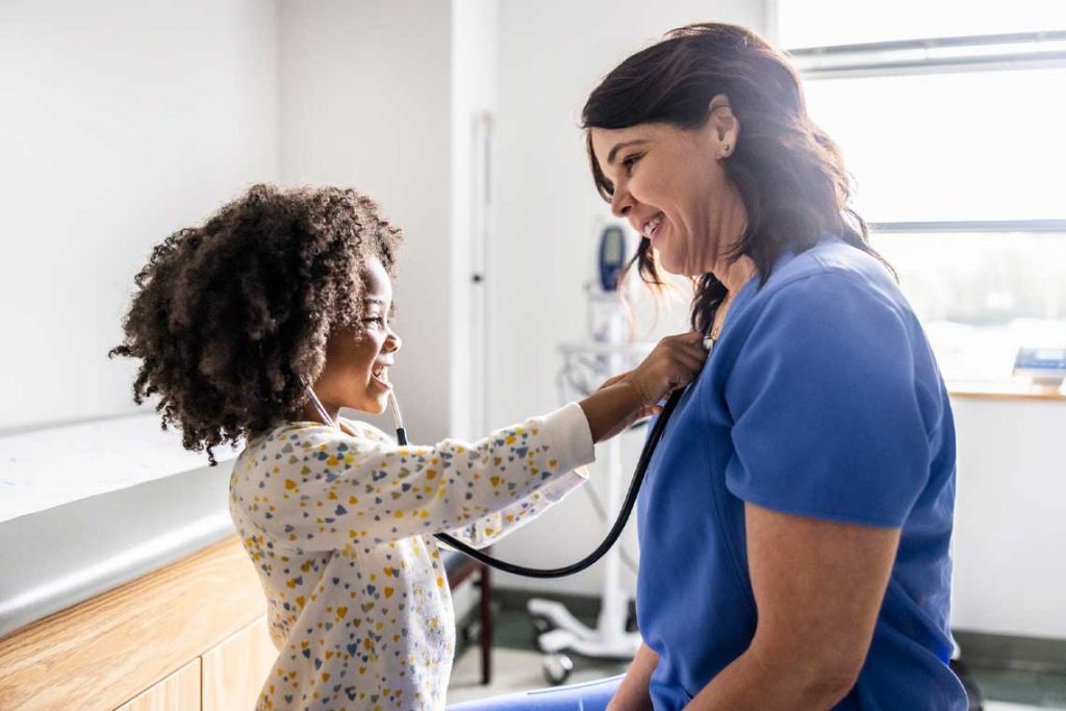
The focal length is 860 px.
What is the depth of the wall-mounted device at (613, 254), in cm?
264.5
